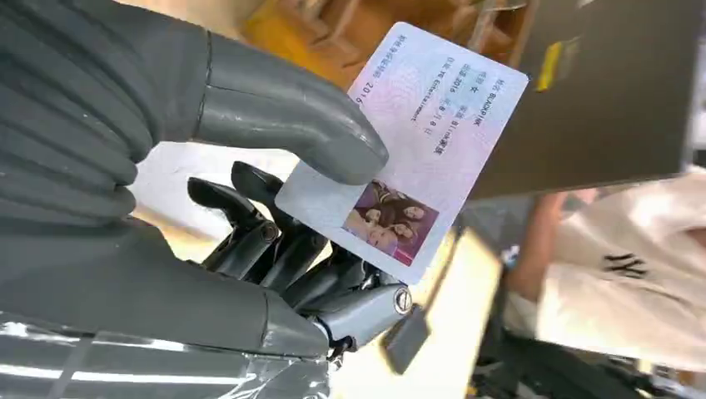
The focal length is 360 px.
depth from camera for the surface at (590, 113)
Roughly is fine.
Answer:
14 inches
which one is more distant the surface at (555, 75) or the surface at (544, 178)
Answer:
the surface at (555, 75)
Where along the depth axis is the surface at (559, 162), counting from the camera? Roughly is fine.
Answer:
14 inches
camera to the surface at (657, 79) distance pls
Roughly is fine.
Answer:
12 inches
